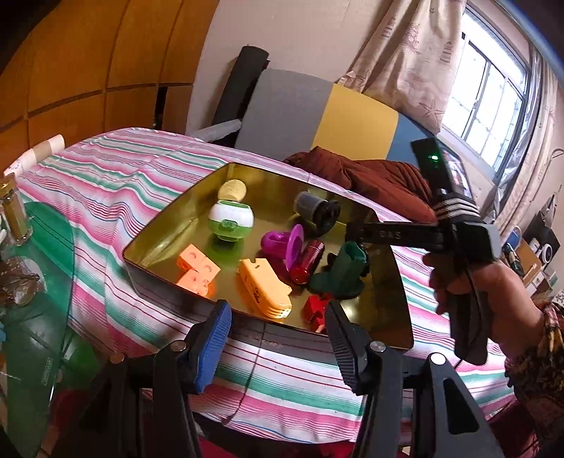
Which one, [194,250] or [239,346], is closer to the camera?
[239,346]

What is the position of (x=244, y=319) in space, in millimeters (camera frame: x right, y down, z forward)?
(-23, 52, 144)

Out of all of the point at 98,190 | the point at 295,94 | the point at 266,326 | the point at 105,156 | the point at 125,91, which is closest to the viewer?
the point at 266,326

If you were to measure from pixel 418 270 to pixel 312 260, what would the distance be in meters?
0.26

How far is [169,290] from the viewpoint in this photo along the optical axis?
0.14 metres

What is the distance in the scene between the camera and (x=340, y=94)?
0.84 metres

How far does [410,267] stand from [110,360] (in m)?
0.43

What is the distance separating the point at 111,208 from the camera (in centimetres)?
24.4

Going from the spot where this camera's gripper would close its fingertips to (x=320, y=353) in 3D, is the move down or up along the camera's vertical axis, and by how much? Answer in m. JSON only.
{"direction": "down", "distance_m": 0.055}

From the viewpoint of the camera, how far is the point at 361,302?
0.25 metres

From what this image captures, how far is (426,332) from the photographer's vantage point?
0.23 m

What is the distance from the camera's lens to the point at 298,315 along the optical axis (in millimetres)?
212

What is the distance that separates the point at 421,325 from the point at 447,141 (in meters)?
1.50

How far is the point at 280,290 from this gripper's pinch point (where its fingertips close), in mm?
67

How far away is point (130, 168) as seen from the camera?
350 millimetres

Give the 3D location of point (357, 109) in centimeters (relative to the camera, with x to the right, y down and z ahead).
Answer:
(38.8, -65.7, 84.8)

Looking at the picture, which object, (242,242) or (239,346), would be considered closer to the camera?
(239,346)

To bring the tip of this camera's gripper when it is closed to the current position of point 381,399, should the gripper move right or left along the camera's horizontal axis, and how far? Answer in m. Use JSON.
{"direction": "right", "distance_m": 0.030}

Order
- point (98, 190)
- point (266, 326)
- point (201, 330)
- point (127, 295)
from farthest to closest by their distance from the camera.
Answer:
point (98, 190), point (127, 295), point (266, 326), point (201, 330)

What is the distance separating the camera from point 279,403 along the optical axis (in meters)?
0.14

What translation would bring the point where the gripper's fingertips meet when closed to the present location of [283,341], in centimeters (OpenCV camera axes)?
(0.5, 4.0, 2.5)

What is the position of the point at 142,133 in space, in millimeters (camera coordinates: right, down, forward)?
(-428, -353, 522)

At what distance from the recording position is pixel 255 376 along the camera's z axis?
15.4 cm

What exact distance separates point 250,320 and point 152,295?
9.2cm

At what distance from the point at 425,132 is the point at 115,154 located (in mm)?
1335

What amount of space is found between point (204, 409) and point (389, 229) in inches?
8.40

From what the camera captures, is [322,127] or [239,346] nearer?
[239,346]
